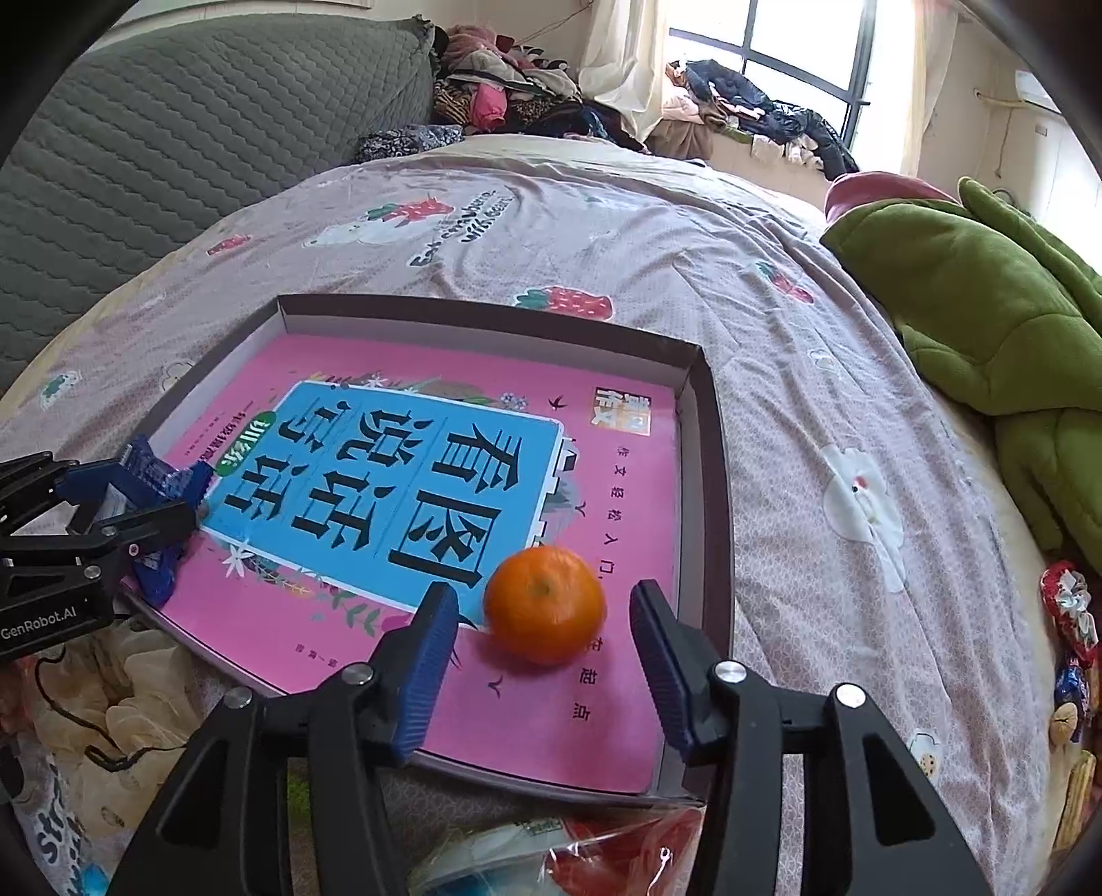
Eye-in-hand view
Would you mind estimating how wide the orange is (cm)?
~3.7 cm
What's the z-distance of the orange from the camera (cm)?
~12.1 cm
